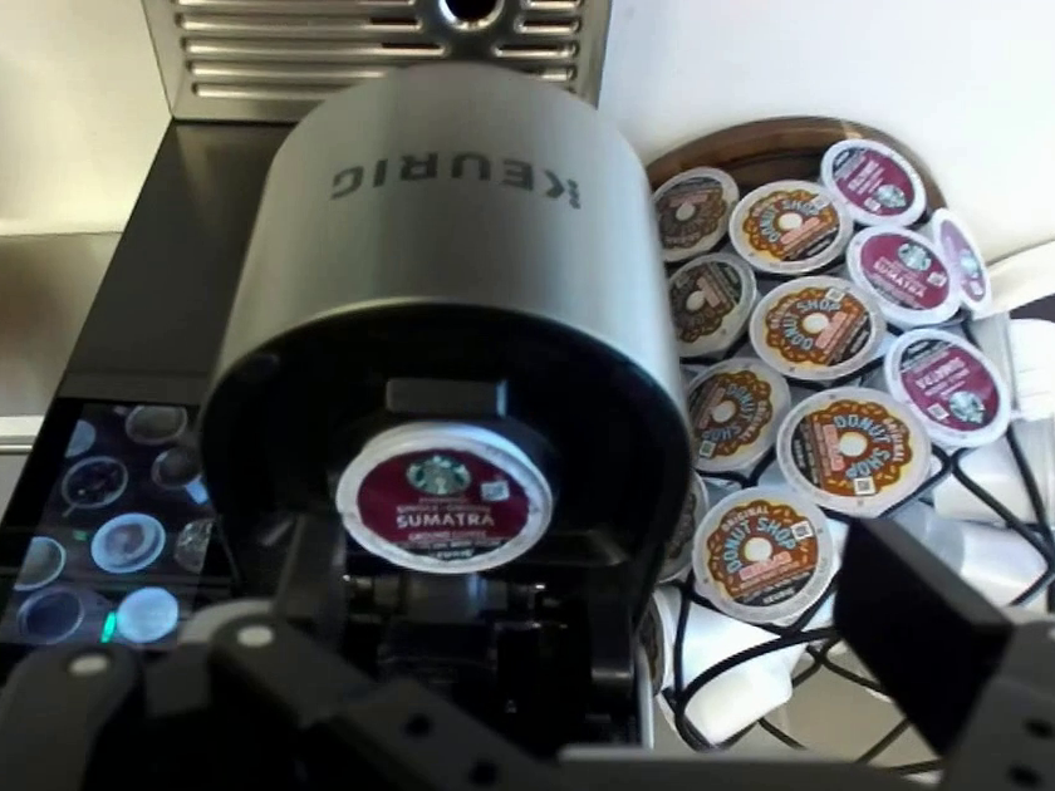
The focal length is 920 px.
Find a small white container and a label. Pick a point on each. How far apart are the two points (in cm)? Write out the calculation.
Small white container: at (790, 230), depth ~ 40.7 cm
Label: at (443, 504), depth ~ 21.8 cm
Difference in the image plane ~ 19.4 cm
Depth difference = 40.7 - 21.8 = 18.9 cm
Distance = sqrt(difference in the image plane**2 + depth difference**2) = sqrt(19.4**2 + 18.9**2) = 27.1 cm
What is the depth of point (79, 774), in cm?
9.0
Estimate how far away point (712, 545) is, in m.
0.34
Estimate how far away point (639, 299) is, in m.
0.20
